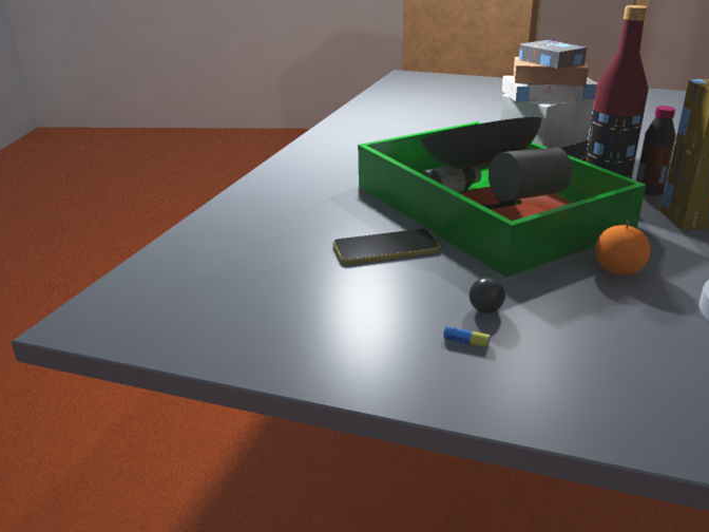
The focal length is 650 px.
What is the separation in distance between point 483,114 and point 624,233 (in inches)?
30.63

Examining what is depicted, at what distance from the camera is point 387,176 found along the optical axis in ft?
3.42

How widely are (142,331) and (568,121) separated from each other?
2.687 ft

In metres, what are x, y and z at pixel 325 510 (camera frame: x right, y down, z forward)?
(-0.068, 0.577, 1.556)

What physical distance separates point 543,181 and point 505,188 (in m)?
0.05

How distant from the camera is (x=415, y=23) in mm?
2253

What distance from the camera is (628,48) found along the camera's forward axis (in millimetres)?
938

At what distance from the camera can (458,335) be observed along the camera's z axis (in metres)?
0.71

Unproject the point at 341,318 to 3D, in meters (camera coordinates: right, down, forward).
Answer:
(-0.015, 0.061, 0.770)

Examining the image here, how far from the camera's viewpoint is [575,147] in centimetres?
118.7

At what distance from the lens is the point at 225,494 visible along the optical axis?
63.45 inches

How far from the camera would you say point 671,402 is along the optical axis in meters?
0.62

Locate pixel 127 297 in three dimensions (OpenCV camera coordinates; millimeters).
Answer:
(-278, 38, 826)

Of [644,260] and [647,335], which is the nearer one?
[647,335]

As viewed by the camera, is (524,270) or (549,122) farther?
(549,122)

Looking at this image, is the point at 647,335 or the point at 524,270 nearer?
the point at 647,335

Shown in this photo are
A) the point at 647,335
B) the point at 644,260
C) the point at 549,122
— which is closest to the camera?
the point at 647,335

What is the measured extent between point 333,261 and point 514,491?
978mm

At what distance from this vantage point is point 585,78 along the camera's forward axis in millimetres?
1125

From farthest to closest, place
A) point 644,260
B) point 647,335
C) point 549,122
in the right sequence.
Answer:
1. point 549,122
2. point 644,260
3. point 647,335

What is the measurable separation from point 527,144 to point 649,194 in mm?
266

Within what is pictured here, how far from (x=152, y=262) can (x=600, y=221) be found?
2.039 feet

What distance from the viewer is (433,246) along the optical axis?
0.91 metres
